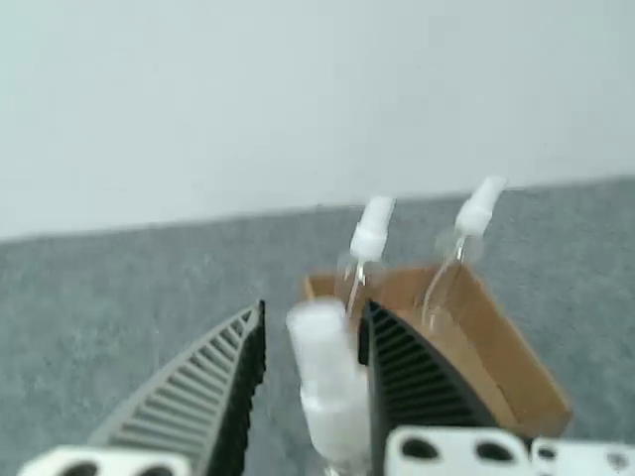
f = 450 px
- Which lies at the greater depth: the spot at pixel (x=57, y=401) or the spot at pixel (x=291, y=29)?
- the spot at pixel (x=291, y=29)
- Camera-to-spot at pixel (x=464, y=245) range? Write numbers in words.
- thirty-seven centimetres
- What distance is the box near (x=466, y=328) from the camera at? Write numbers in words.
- thirty-nine centimetres
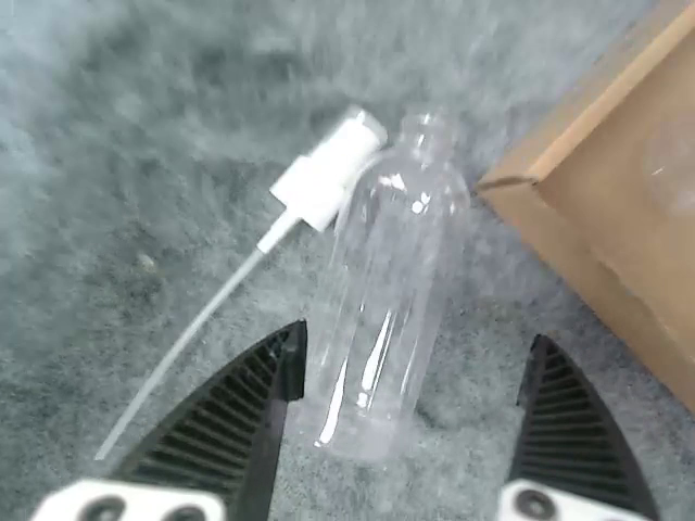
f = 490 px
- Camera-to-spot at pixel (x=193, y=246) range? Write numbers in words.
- eighteen centimetres
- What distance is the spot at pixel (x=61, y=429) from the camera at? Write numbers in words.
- nineteen centimetres
